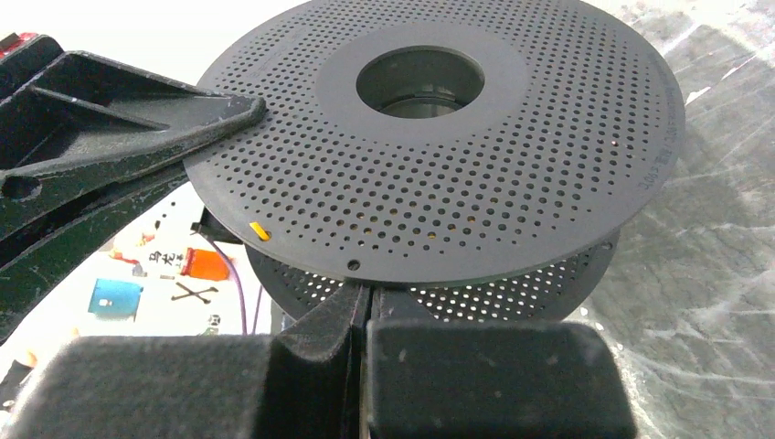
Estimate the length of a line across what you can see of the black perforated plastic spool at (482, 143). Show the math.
True span ≈ 15.8 cm
Edges: (221, 143), (679, 143)
Span in pixels = 679 - 221 = 458 px
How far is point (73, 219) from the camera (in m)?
0.140
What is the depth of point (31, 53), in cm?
14.5
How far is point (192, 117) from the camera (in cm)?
15.0
